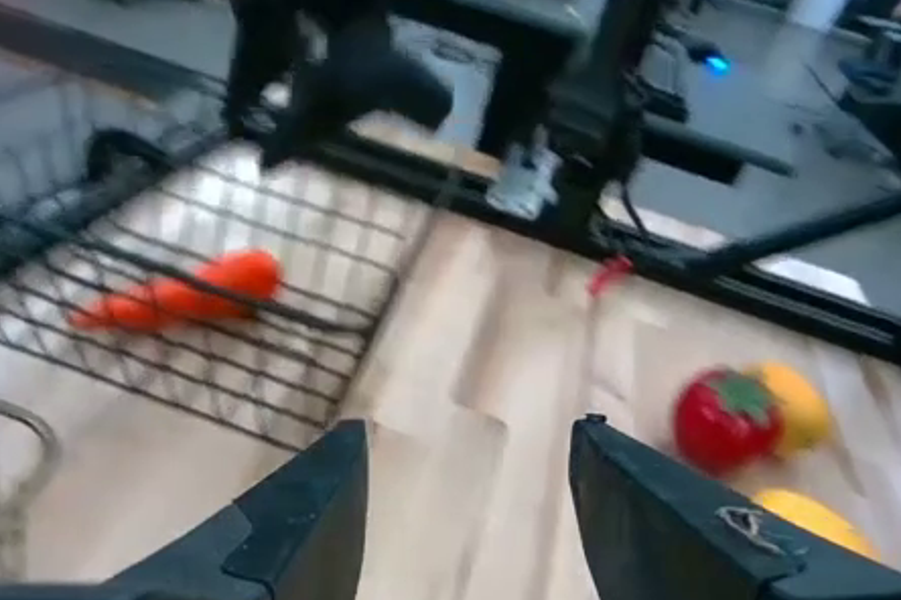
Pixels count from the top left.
| width of the red tomato in scene | 70 mm |
| 3D dist the yellow lemon near (804, 410) to the red tomato near (727, 424) | 76 mm |
| the yellow lemon near (804, 410) z-depth | 462 mm |
